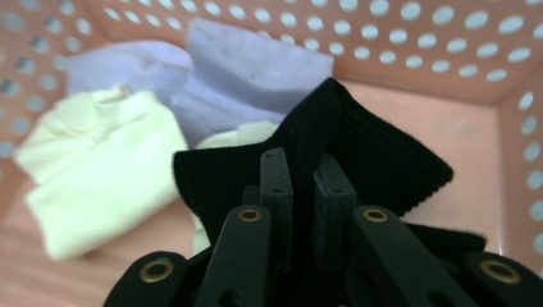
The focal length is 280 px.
The real-world distance between the pink perforated basket at (434,109) and the black ribbed sock at (377,147) is approximately 77mm.
Width-wise, the cream sock at (101,166) comes in at 83mm.
Looking through the camera, the black ribbed sock at (377,147) is about 121mm away.
